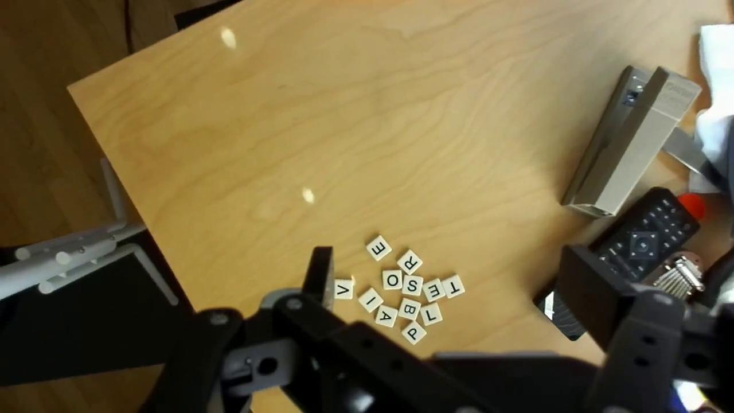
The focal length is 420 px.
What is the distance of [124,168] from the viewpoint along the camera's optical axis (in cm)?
38.9

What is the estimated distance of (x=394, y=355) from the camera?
0.288 feet

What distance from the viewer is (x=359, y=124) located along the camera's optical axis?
39.1 centimetres

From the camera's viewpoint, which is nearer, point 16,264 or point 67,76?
point 16,264

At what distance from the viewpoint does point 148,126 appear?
0.384m

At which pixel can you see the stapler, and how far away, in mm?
(631, 143), 346 mm

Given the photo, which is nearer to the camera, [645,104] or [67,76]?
[645,104]

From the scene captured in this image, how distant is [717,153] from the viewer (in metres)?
0.390

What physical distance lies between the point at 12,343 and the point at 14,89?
687mm

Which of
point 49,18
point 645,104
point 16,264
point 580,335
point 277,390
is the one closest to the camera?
point 645,104

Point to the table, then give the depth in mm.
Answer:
(257,143), 390 mm

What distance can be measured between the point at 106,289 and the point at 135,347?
182 millimetres

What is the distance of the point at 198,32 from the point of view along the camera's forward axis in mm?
371

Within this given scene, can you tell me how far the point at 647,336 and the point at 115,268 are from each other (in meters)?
1.252

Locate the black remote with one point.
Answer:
(642, 244)

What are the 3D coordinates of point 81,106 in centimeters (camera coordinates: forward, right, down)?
(37.8, -25.9, -9.2)

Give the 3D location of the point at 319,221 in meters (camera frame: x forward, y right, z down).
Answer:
(0.403, -0.048, 0.011)

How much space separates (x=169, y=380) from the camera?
87 mm

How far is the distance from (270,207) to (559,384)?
34.1 cm

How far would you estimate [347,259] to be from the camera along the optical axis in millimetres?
409
